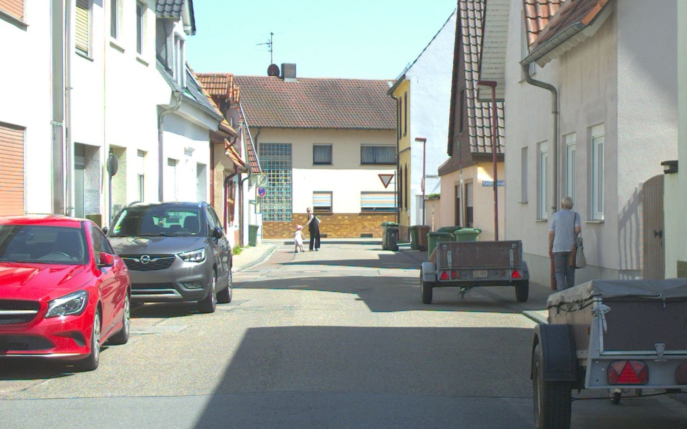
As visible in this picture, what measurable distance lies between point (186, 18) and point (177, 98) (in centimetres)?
221

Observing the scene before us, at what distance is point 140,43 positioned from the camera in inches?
1269

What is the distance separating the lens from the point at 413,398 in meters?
12.4

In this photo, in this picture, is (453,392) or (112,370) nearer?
(453,392)

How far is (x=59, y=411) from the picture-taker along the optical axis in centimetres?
1165

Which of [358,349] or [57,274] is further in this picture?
[358,349]

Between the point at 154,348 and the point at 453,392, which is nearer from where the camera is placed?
the point at 453,392

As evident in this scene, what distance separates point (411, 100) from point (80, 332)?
66.4 m

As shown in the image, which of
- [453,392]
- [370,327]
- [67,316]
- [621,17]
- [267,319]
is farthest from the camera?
[621,17]

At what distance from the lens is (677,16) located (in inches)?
878

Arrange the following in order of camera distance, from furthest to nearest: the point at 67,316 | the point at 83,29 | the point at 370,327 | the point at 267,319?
the point at 83,29, the point at 267,319, the point at 370,327, the point at 67,316

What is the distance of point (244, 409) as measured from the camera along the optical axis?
37.7 feet

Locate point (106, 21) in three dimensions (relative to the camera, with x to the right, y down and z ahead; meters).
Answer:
(-4.33, -3.51, 28.68)

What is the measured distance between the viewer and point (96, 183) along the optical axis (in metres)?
29.1

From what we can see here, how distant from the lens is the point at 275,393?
41.0 ft

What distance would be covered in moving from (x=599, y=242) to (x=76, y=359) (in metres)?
12.8

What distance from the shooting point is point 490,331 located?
19.1m

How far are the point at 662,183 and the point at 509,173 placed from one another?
44.3 feet

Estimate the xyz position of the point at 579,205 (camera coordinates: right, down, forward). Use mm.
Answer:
(3535, -139, 23624)

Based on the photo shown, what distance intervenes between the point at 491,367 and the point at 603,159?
1050cm

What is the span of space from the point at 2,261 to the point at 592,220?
10232 mm

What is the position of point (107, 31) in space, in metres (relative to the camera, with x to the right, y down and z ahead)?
(-4.31, -3.33, 28.72)

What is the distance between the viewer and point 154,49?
34815 mm
